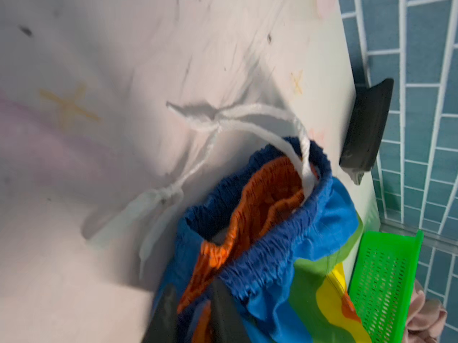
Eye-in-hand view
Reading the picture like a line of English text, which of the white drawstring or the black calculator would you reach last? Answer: the black calculator
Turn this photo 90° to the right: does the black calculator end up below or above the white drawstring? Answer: below
